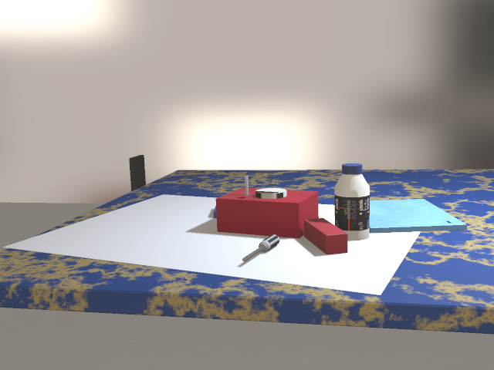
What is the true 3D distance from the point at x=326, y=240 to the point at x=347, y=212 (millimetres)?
84
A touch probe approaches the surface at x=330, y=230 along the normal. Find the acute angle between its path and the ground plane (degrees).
89
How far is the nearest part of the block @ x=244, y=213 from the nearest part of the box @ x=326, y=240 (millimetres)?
5
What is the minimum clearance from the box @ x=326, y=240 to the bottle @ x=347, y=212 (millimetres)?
14
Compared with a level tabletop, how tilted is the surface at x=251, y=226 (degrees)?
90
